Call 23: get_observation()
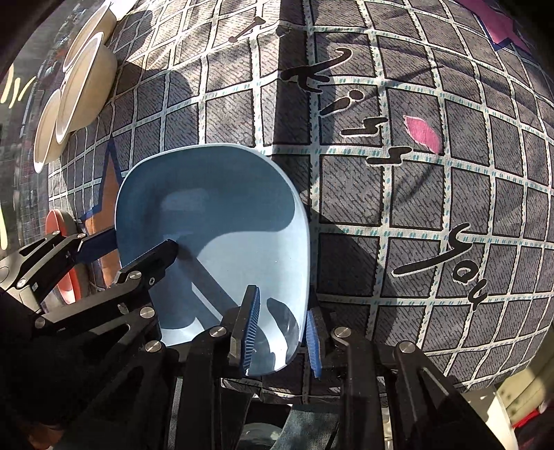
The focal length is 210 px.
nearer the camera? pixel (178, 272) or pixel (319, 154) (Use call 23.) Pixel (319, 154)
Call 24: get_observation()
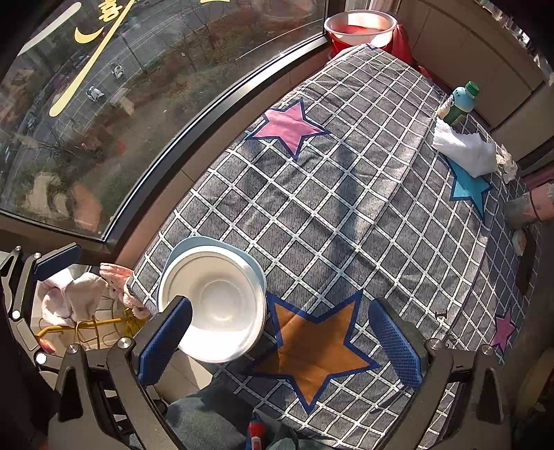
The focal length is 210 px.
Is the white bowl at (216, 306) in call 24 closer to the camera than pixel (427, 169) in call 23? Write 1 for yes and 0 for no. 0
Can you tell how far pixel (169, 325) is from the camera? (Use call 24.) 0.08 m
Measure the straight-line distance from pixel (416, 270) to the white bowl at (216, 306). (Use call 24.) 0.27 m
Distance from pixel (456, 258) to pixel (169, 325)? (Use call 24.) 0.37 m
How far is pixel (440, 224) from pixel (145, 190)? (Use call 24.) 0.83 m
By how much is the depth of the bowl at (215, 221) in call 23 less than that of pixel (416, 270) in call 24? 0.11 m
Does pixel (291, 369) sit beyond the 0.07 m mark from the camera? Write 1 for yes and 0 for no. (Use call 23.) 1
